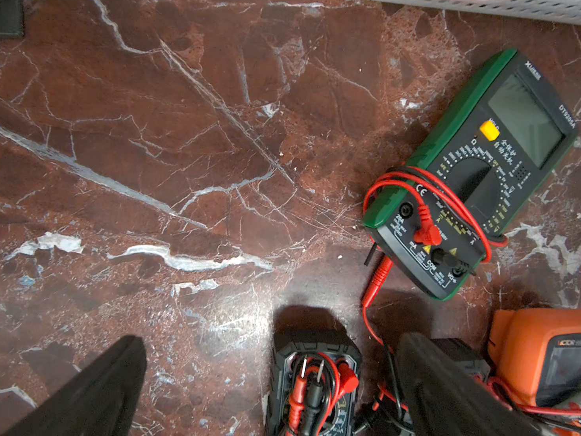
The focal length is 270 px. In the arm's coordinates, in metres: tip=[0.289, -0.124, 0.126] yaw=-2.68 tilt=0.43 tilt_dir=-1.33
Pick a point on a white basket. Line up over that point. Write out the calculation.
White basket: at (552, 0)
Spot straight below the gripper: (256, 259)
Error right in the picture ~ 0.194 m
Error up in the picture ~ 0.168 m
Picture right, in the arm's axes = (cos(yaw), sin(yaw)) = (cos(-2.68), sin(-2.68)) = (-0.895, -0.445)
Picture up, in the arm's axes = (-sin(yaw), cos(yaw)) = (0.445, -0.895)
Move = error right * picture right + error up * picture up = 0.194 * (-0.895, -0.445) + 0.168 * (0.445, -0.895) = (-0.099, -0.237) m
Goal = tip + move = (0.289, -0.124) + (-0.099, -0.237) = (0.190, -0.361) m
Distance to move = sqrt((-0.099)**2 + (-0.237)**2) = 0.257 m
Lined up already (within 0.02 m)? 0.257 >= 0.02, so no
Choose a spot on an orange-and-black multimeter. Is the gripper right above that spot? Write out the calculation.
Orange-and-black multimeter: at (554, 351)
Spot straight below the gripper: (256, 259)
Error right in the picture ~ 0.213 m
Error up in the picture ~ -0.058 m
Picture right, in the arm's axes = (cos(yaw), sin(yaw)) = (cos(-2.68), sin(-2.68)) = (-0.895, -0.445)
Picture up, in the arm's axes = (-sin(yaw), cos(yaw)) = (0.445, -0.895)
Move = error right * picture right + error up * picture up = 0.213 * (-0.895, -0.445) + (-0.058) * (0.445, -0.895) = (-0.216, -0.043) m
Goal = tip + move = (0.289, -0.124) + (-0.216, -0.043) = (0.073, -0.167) m
Distance to move = sqrt((-0.216)**2 + (-0.043)**2) = 0.220 m
Lined up (within 0.02 m)? 0.220 >= 0.02, so no
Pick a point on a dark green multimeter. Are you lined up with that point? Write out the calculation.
Dark green multimeter: at (504, 133)
Spot straight below the gripper: (256, 259)
Error right in the picture ~ 0.177 m
Error up in the picture ~ 0.088 m
Picture right, in the arm's axes = (cos(yaw), sin(yaw)) = (cos(-2.68), sin(-2.68)) = (-0.895, -0.445)
Picture up, in the arm's axes = (-sin(yaw), cos(yaw)) = (0.445, -0.895)
Move = error right * picture right + error up * picture up = 0.177 * (-0.895, -0.445) + 0.088 * (0.445, -0.895) = (-0.119, -0.158) m
Goal = tip + move = (0.289, -0.124) + (-0.119, -0.158) = (0.170, -0.282) m
Distance to move = sqrt((-0.119)**2 + (-0.158)**2) = 0.198 m
Lined up (within 0.02 m)? 0.198 >= 0.02, so no
